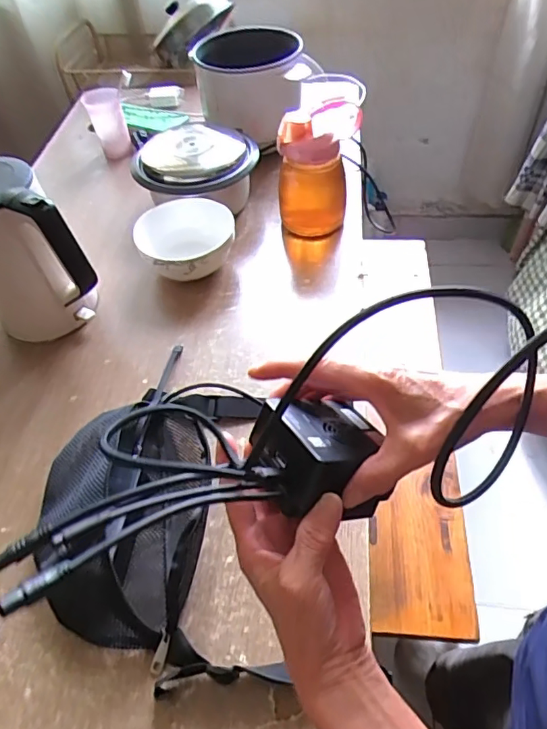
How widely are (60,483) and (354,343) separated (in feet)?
2.895

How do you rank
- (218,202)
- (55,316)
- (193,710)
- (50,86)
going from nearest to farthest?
(193,710), (55,316), (218,202), (50,86)

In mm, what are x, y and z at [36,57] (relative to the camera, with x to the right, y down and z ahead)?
(-681, -883, 1486)

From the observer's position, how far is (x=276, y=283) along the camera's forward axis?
1.148 metres

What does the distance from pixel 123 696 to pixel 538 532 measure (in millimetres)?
1062

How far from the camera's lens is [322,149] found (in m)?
0.779

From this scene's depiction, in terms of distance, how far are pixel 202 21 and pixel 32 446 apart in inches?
42.42

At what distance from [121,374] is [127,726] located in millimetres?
408

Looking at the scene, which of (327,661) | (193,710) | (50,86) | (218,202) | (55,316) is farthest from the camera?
(50,86)

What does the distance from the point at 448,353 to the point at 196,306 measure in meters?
1.034

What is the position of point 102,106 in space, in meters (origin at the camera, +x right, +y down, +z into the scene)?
(-0.327, -0.494, 0.989)

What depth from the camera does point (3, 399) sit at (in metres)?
0.709

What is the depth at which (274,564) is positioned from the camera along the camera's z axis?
1.034 feet

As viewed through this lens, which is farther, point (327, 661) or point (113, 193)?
point (113, 193)

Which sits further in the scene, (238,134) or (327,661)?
(238,134)

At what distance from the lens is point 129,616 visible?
492 millimetres

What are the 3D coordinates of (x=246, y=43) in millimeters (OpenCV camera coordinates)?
(-51, -603, 970)

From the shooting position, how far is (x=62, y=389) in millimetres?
700

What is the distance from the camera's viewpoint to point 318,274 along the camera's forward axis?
83.0 centimetres

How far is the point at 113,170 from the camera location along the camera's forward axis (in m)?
1.061

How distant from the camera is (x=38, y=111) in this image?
163.4 cm

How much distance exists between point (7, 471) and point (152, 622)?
0.879ft

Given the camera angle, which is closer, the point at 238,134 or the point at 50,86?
the point at 238,134
